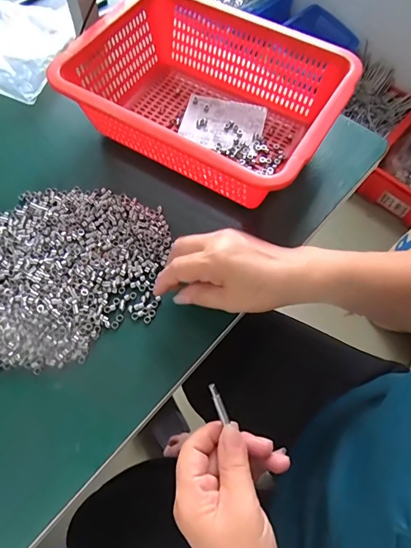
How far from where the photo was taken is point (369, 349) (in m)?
0.58

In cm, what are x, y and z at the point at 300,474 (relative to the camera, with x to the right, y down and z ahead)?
(9.8, 20.7, 40.4)

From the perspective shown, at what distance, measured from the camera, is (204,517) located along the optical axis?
0.903 ft

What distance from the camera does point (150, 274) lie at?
0.42 meters

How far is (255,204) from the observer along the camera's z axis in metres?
0.44

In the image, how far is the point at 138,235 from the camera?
43.3 centimetres

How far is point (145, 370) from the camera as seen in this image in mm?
386

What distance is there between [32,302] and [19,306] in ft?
0.05

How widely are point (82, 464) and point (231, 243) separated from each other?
0.24m

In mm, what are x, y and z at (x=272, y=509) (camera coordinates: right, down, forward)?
(70, 247, 411)

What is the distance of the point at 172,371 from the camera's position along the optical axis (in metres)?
0.39

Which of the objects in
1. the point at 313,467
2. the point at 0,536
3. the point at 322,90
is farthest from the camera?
the point at 322,90

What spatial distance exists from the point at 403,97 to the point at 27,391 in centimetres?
160.5

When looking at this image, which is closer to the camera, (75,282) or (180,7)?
(75,282)

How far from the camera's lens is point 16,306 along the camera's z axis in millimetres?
394

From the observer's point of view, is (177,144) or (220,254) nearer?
(220,254)

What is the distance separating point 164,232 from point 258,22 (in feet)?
0.95

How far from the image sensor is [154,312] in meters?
0.40

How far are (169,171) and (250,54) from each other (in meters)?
0.20

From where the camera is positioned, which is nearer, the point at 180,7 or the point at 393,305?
the point at 393,305

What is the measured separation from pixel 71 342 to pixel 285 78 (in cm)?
42.0

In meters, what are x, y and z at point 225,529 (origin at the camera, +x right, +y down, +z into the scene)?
(0.014, 0.177, 0.271)

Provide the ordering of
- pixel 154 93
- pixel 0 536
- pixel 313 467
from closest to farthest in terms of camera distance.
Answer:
1. pixel 0 536
2. pixel 313 467
3. pixel 154 93
